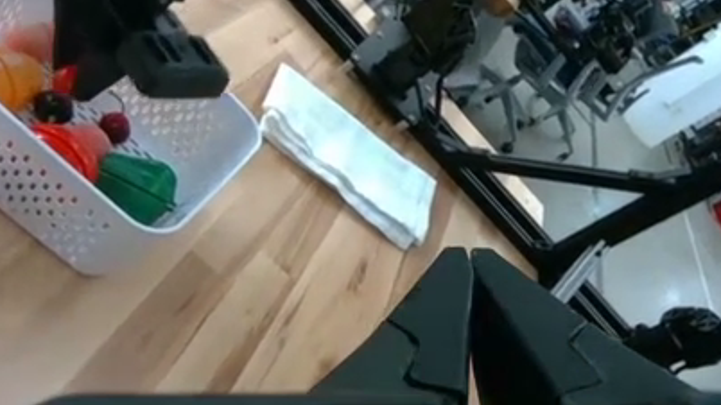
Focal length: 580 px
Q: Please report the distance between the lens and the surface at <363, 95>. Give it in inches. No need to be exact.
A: About 30 inches
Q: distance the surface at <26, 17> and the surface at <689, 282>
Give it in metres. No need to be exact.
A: About 4.72 metres
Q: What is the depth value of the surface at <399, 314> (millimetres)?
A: About 77 millimetres
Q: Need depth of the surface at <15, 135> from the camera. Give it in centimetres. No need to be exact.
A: About 33 centimetres
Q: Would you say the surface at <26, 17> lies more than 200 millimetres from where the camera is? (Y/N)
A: Y
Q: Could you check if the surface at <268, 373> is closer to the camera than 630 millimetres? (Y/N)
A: Y
